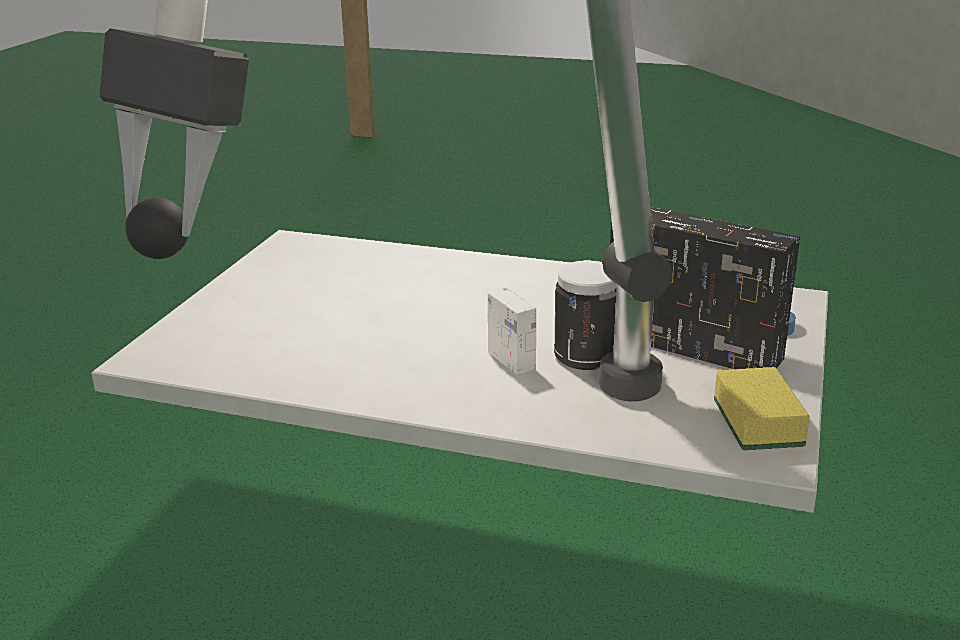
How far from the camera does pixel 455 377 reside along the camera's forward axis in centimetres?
128.4

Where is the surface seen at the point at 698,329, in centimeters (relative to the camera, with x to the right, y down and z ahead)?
(27.2, 1.2, 129.7)

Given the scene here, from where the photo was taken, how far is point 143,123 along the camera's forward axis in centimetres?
95.2

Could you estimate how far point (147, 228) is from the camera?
937 mm

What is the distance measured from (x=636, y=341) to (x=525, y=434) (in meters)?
0.17

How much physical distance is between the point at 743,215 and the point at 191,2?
2.89 m

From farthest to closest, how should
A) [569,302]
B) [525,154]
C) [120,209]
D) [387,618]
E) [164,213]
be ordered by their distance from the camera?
[525,154] > [120,209] > [387,618] > [569,302] > [164,213]

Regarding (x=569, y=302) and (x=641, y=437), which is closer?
(x=641, y=437)

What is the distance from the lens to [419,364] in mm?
1315

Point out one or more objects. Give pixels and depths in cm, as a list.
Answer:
- ball [155,228]: 93.8 cm
- box [512,330]: 126.8 cm

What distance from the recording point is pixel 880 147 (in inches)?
165.35

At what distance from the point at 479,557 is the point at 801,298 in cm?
83.1

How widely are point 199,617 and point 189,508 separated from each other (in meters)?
0.33

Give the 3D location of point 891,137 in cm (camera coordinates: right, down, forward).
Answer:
(170.5, -75.6, 431.8)

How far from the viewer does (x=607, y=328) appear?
1.27 m

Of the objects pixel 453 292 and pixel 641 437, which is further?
pixel 453 292

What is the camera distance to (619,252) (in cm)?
116.3

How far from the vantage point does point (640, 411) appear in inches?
47.51
